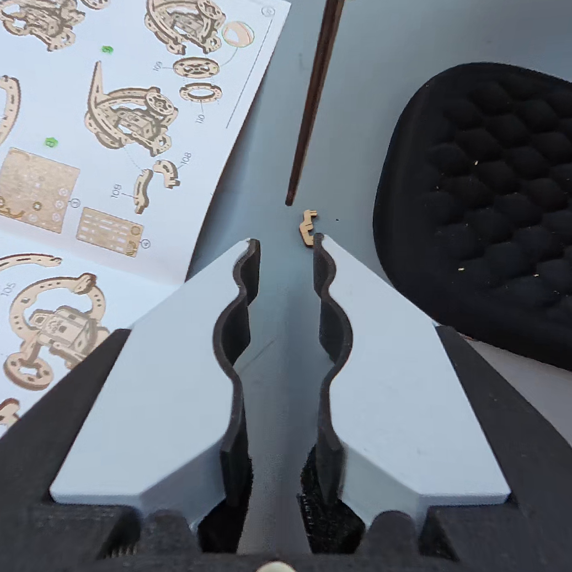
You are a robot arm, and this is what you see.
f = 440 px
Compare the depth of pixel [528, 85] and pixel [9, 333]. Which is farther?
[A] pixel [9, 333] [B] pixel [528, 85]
[B] pixel [528, 85]
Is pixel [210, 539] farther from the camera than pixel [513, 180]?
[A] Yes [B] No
[B] No
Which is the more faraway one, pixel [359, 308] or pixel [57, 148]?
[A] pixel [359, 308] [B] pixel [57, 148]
[B] pixel [57, 148]
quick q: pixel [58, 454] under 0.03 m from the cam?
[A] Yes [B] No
[B] No
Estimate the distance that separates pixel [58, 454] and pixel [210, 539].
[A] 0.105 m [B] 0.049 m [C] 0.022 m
[A] 0.105 m
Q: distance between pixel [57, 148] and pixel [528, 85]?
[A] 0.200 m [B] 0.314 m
[A] 0.200 m
